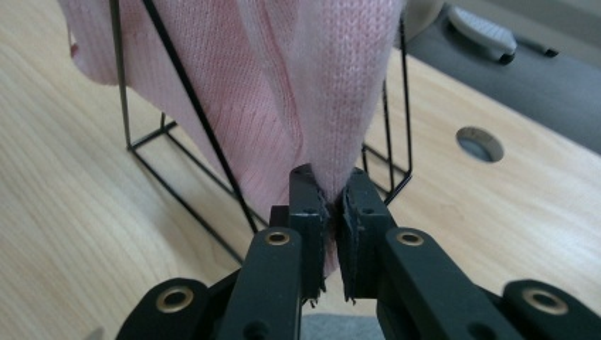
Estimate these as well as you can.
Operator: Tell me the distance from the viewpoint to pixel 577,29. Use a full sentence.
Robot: Along the camera's viewing axis, pixel 577,29 is 97.0 cm out.
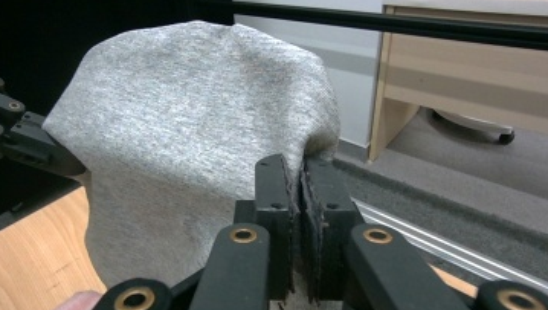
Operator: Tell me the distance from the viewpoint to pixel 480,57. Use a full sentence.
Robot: Along the camera's viewing axis, pixel 480,57 is 108.5 cm out.
